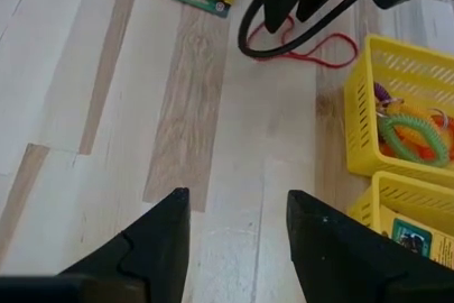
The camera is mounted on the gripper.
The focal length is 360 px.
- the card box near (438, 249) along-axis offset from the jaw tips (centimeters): 13
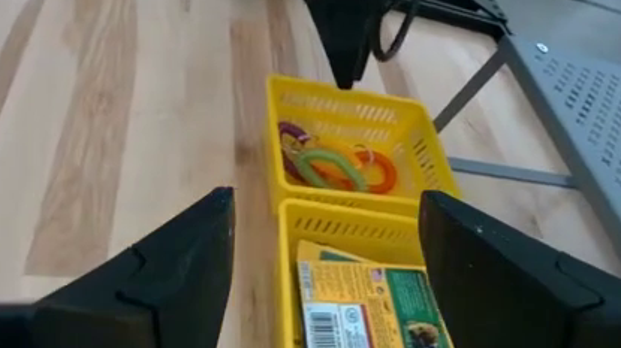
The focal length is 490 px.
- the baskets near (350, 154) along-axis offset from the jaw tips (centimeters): 28
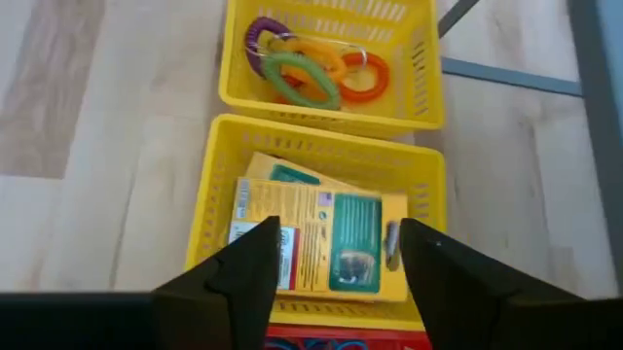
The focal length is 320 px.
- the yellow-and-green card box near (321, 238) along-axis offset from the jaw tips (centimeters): 8
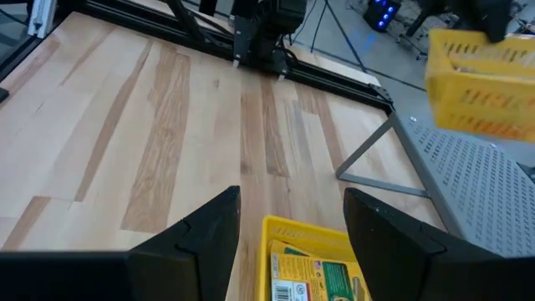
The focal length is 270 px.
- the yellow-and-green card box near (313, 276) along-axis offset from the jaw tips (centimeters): 14
